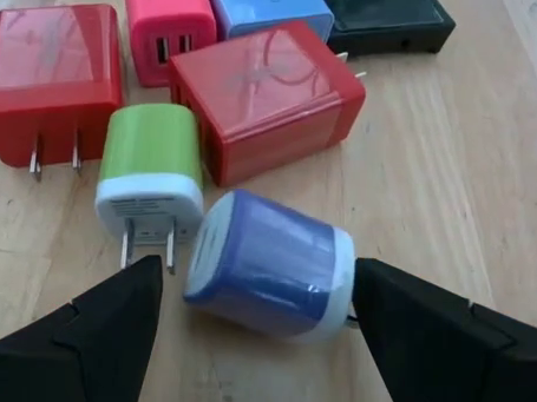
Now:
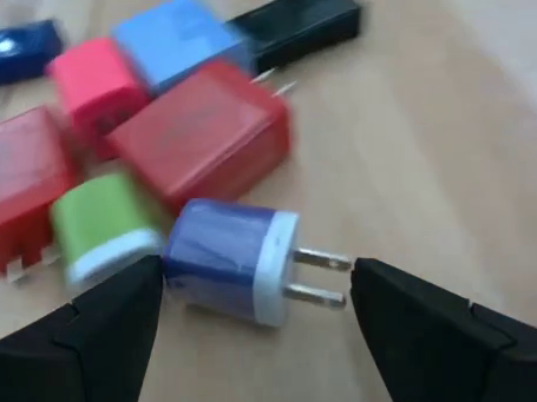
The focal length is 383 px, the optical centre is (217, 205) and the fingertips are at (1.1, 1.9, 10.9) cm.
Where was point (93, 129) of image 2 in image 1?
[152, 47]
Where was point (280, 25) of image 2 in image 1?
[361, 13]
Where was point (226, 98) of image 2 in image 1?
[303, 62]
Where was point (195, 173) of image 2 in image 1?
[255, 124]
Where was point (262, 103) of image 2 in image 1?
[337, 79]
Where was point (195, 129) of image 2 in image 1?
[264, 81]
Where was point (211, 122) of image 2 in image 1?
[283, 80]
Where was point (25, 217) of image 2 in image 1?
[55, 111]
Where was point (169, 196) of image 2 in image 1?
[221, 140]
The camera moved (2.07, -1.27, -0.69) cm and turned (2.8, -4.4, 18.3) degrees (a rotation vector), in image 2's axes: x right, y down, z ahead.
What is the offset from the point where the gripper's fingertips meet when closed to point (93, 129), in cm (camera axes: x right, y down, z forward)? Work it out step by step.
In image 1: (152, 47)
Lens distortion: small
With the camera's turn undone = (152, 47) rotated by (-2.8, 4.4, -18.3) degrees = (141, 93)
Parallax in x = 141 - 93 = 48 px
Pixels from centre = 141 - 217 = -76 px
Depth = (focal length * move right - pixels from centre * move ahead) / parallax = (383 * 2.07 - (-76) * (-0.69)) / 48 = (792.81 - 52.44) / 48 = 740.37 / 48 = 15.4 cm
Right of the camera = (x - centre x) * depth / focal length = (93 - 217) * 15.4 / 383 = -5.0 cm
Down from the camera = (y - centre y) * depth / focal length = (129 - 205) * 15.4 / 383 = -3.1 cm
Offset = (right, down, depth) - fingertips = (-5.0, -3.1, 15.4) - (1.1, 1.9, 10.9) = (-6.1, -5.0, 4.5) cm
Between the fingers? no
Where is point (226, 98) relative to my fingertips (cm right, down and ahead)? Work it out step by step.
In image 1: (303, 62)
Lens distortion: small
With the camera's turn undone = (303, 62) rotated by (-2.8, 4.4, -18.3) degrees = (285, 56)
Parallax in x = 285 - 226 = 59 px
Pixels from centre = 285 - 217 = 68 px
Depth = (focal length * move right - pixels from centre * move ahead) / parallax = (383 * 2.07 - 68 * (-0.69)) / 59 = (792.81 - (-46.92)) / 59 = 839.73 / 59 = 14.2 cm
Right of the camera = (x - centre x) * depth / focal length = (226 - 217) * 14.2 / 383 = 0.3 cm
Down from the camera = (y - centre y) * depth / focal length = (98 - 205) * 14.2 / 383 = -4.0 cm
Offset = (right, down, depth) - fingertips = (0.3, -4.0, 14.2) - (1.1, 1.9, 10.9) = (-0.8, -5.9, 3.3) cm
Between the fingers? no
